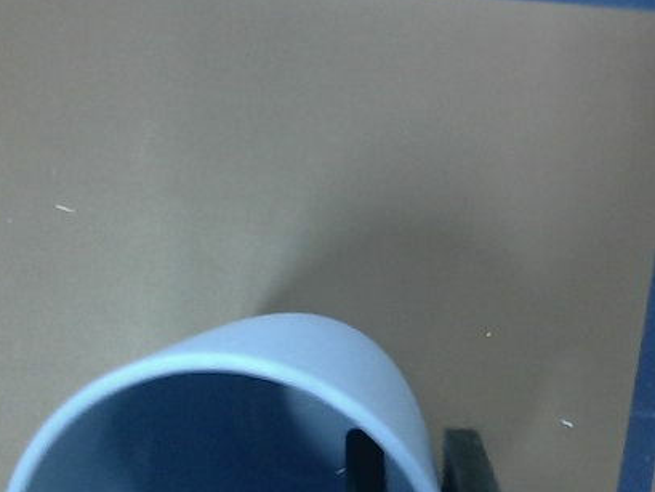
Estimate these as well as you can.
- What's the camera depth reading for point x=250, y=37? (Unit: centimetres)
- That's 22.2 cm.
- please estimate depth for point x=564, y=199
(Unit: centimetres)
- 21.1 cm.
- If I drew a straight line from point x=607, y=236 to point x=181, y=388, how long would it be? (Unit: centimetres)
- It's about 12.5 cm.
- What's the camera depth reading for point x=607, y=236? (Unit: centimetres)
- Approximately 21.0 cm.
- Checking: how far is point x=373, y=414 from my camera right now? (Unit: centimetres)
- Maybe 12.5 cm.
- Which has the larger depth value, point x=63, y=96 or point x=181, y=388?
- My answer is point x=63, y=96.
